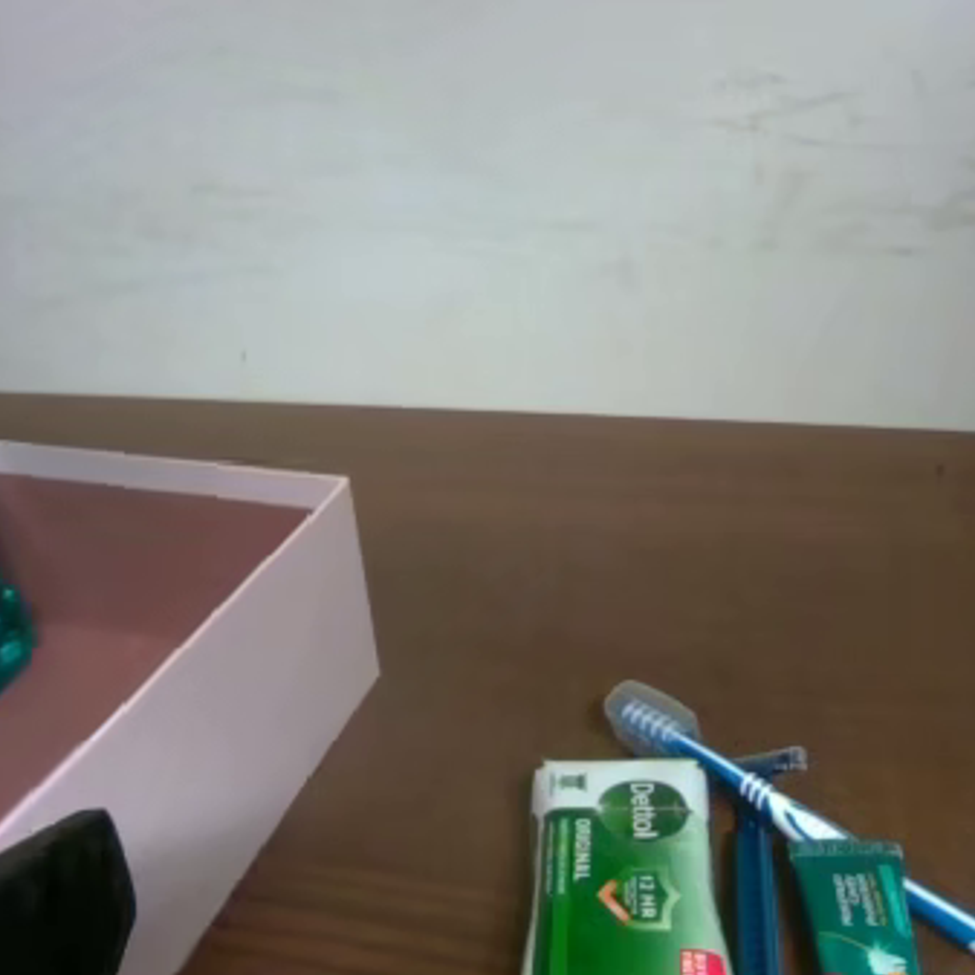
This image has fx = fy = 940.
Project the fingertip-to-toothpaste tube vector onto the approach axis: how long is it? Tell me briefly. Still 11.3 cm.
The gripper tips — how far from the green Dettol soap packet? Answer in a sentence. The green Dettol soap packet is 17.6 cm away.
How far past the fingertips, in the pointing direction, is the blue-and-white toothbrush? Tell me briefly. Roughly 16.2 cm.
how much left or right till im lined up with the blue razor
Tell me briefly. From here, 5.0 cm right.
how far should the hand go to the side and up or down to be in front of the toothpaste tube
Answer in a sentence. Shift it 7.5 cm right and 14.1 cm down.
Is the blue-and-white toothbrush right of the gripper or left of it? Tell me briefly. Right, that's it.
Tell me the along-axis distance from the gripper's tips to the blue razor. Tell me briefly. 12.6 cm.
